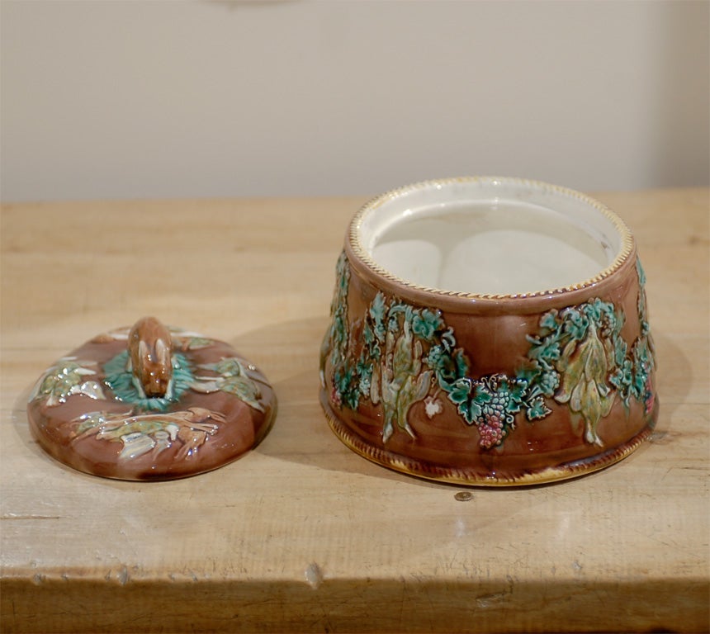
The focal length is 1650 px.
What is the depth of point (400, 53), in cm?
150.0
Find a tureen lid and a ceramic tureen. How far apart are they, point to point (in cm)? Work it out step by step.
Tureen lid: pixel (151, 404), depth ~ 109.1 cm
Ceramic tureen: pixel (489, 333), depth ~ 101.4 cm
Gap in the image plane ~ 22.3 cm
Depth gap = 109.1 - 101.4 = 7.7 cm
Straight-line distance = sqrt(gap in the image plane**2 + depth gap**2) = sqrt(22.3**2 + 7.7**2) = 23.6 cm
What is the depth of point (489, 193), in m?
1.178
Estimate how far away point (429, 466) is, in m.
1.061
